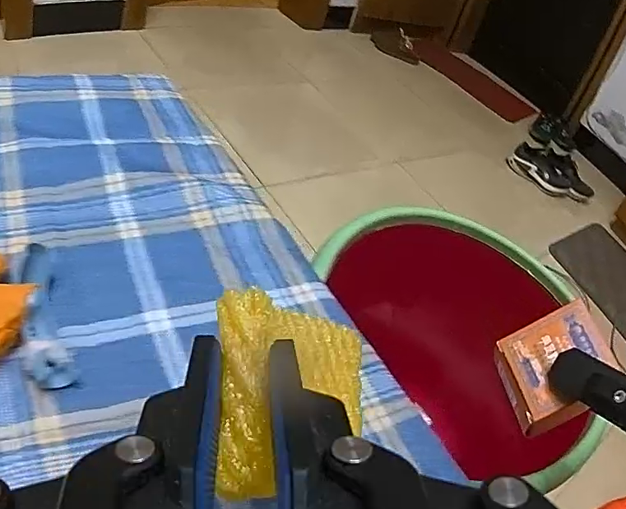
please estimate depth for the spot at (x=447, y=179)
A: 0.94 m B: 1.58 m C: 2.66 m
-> B
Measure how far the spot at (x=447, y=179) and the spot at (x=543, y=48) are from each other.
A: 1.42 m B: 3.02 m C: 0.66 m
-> A
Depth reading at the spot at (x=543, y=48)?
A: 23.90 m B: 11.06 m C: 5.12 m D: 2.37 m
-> D
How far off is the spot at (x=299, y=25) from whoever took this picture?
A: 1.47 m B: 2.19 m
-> B
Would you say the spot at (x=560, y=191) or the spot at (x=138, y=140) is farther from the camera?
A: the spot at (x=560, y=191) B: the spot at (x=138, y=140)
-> A
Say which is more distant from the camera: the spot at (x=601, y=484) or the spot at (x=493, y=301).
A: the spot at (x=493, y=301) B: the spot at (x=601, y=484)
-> B
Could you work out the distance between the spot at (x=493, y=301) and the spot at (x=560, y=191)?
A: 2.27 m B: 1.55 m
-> B
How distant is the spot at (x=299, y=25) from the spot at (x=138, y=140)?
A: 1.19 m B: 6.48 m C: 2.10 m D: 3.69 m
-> C
